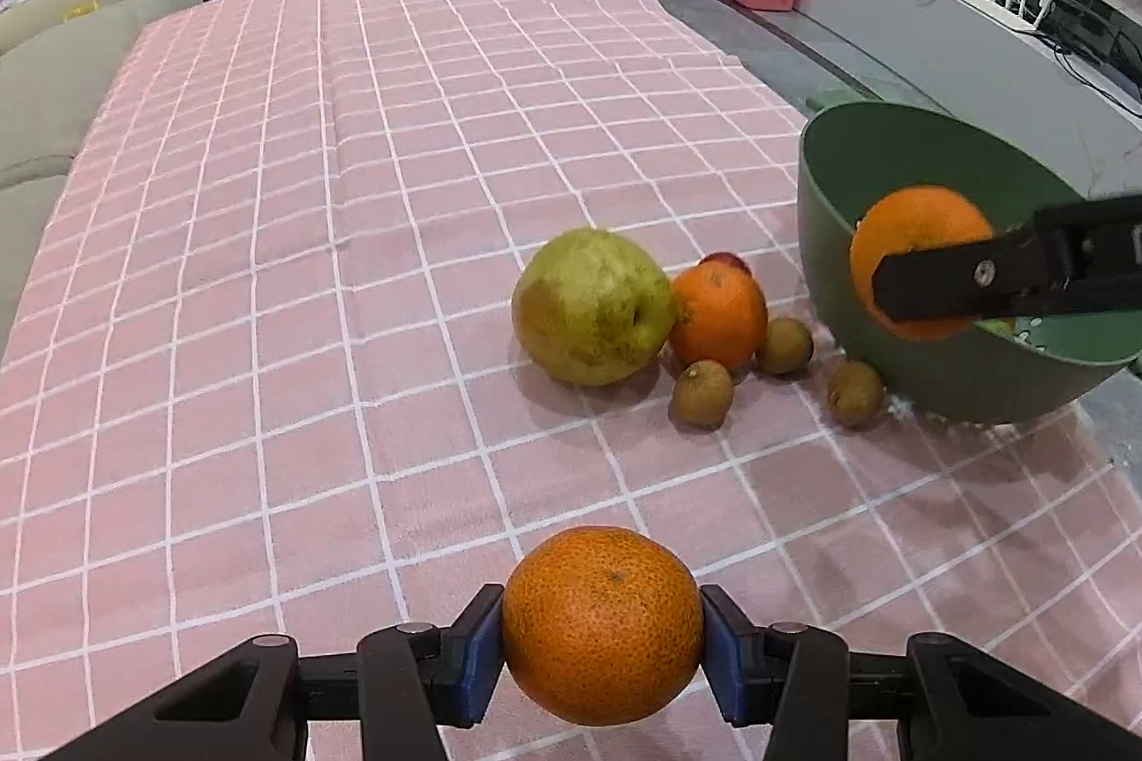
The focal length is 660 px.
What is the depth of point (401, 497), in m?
0.248
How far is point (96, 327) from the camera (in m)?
0.289
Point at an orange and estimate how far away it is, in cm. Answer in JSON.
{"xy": [603, 614], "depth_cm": 12.3}
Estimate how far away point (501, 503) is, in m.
0.251
